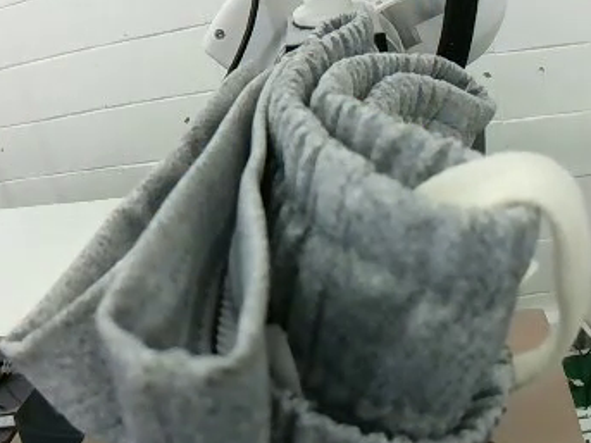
**What distance is the spot at (118, 104) from the camera at (feet)?**
5.7

**Compare the depth of the spot at (61, 104) and the spot at (550, 380). Which is farther?**
spot at (61, 104)

**I'd like the distance from the camera to the spot at (128, 26). Report lengths in feet.**
5.4

**Where along the depth axis is the spot at (138, 152), counting from the camera (feet)?**
5.9

**I'm checking: the spot at (90, 145) further than 10 ft from the camera?**
No

**Compute the depth of the spot at (16, 142) in camera coordinates. Report lengths in feet.**
6.0

